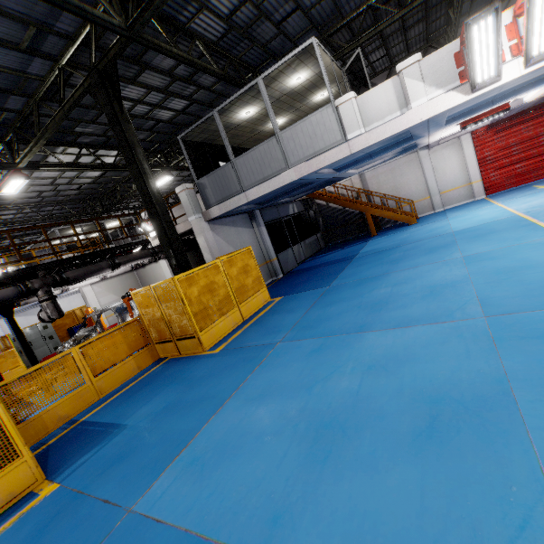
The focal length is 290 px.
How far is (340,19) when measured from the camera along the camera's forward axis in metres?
11.4

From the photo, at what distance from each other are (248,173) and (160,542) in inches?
390

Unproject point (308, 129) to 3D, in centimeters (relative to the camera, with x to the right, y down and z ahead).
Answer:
(115, -445, 915)

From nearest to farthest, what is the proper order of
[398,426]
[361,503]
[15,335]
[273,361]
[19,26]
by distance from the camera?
[361,503] → [398,426] → [273,361] → [19,26] → [15,335]

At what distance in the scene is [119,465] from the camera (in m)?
4.30

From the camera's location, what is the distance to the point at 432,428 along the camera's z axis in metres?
2.96

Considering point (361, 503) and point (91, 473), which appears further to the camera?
point (91, 473)

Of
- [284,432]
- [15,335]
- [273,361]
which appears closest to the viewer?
[284,432]

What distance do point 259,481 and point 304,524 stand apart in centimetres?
75

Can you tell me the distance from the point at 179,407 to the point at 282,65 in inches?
389

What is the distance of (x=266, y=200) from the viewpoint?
46.1ft

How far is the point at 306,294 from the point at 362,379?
19.8 ft

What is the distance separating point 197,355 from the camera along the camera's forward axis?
7.97m

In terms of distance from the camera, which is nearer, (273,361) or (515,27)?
(273,361)

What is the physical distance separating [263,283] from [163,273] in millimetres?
10896

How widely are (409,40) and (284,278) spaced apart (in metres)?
13.9

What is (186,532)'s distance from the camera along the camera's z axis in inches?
111

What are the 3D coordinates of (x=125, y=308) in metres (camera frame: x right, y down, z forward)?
(-7.66, 1.93, 15.09)

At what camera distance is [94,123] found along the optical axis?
39.6 feet

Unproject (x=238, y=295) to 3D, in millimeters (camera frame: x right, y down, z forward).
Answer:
(-1152, 828, 9813)

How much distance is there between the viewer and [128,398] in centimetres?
672

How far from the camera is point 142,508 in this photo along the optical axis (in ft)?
10.9

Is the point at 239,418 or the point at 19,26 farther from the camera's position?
the point at 19,26
